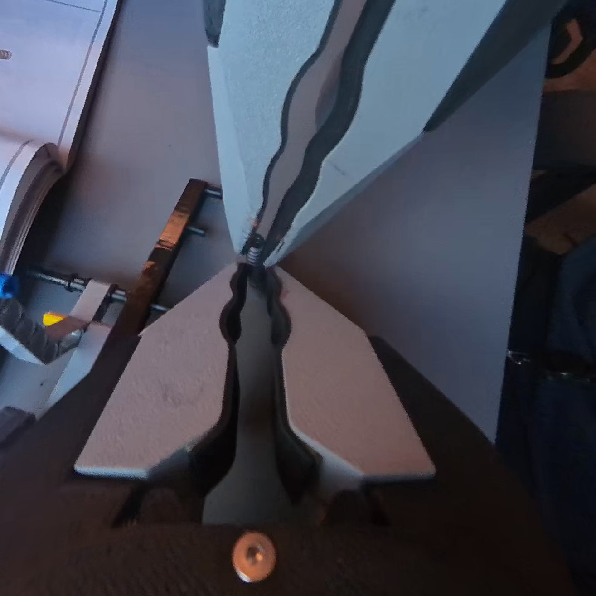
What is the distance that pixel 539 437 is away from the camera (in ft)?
1.080

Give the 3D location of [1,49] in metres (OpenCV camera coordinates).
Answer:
(-0.142, -0.118, 0.159)

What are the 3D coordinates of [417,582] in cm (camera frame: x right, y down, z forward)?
(1.5, 3.7, 4.9)

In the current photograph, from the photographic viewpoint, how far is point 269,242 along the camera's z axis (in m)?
0.132

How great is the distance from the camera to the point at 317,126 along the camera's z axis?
0.201 meters

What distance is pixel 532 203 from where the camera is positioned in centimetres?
53.6

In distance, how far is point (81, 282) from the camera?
0.415ft

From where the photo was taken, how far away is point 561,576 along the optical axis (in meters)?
0.056

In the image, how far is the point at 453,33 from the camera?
9.3cm

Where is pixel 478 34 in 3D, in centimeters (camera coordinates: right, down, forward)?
(4.2, -6.3, 9.4)

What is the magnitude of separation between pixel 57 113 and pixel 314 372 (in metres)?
0.170

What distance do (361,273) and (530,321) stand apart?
252 mm

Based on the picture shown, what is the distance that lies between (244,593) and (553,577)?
4.4 cm

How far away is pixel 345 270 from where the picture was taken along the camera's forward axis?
180 millimetres

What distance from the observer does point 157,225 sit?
15.8 cm
